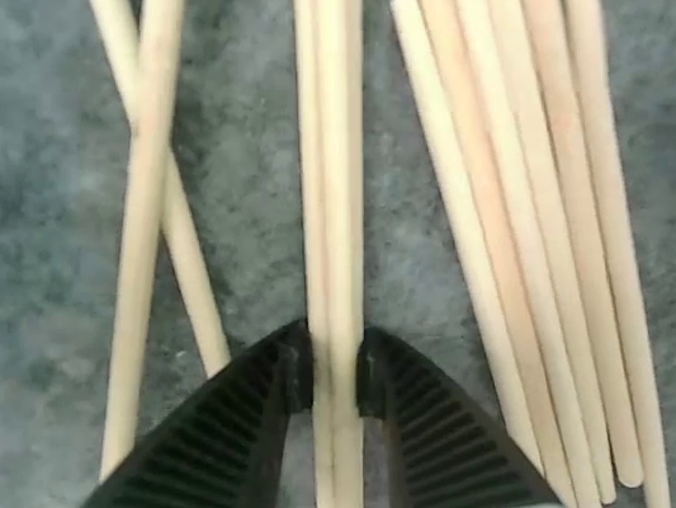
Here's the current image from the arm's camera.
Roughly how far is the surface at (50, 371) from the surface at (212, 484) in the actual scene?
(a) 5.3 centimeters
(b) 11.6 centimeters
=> a
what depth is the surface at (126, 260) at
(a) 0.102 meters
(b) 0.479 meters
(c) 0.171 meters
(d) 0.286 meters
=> a
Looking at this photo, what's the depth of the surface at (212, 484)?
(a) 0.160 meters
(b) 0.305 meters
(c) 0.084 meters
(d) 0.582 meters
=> c
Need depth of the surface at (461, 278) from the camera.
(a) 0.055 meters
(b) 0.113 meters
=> b
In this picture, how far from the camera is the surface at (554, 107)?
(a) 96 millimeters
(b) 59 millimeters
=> a
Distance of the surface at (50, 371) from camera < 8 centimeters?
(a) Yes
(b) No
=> b
